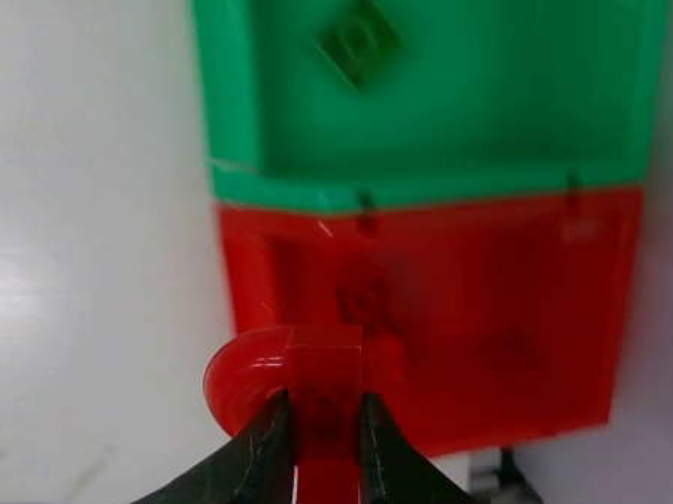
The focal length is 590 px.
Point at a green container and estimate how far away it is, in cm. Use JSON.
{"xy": [455, 111], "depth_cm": 28.7}
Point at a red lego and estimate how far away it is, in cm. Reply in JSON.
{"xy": [324, 367], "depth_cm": 14.1}
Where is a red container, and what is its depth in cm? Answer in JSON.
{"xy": [500, 319], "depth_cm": 33.0}
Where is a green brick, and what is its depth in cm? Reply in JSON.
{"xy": [358, 36], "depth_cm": 26.0}
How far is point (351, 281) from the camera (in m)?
0.286
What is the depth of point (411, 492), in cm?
8.3
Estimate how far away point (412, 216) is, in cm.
22.3
